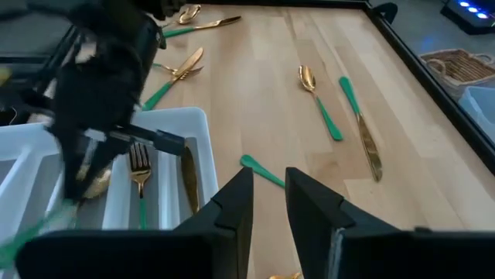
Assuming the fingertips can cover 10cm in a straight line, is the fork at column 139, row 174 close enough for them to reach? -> No
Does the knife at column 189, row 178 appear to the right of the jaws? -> No
